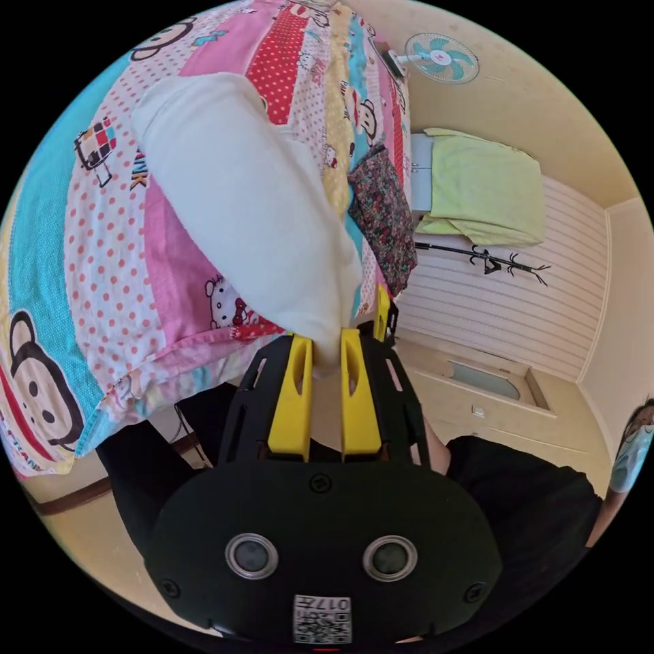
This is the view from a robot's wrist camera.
- From where this photo was taken, how far away is the floral cloth at [384, 211]?
- 20.1 in.
- Using depth, how far is the surface at [400, 396] from the floral cloth at [384, 211]?
- 24.0 in.
- From where the camera stands, is the surface at [381, 194] or the surface at [437, 248] closer?
- The surface at [381, 194].
- Depth reading at the surface at [460, 295]?
- 69.5 in.
- How much more depth does the surface at [479, 236] have than the surface at [271, 373]?
- 47.6 in.
- depth of the surface at [340, 169]
- 13.7 in.
- how far is the surface at [340, 169] from the surface at [479, 236] in real life
- 68.0 in.
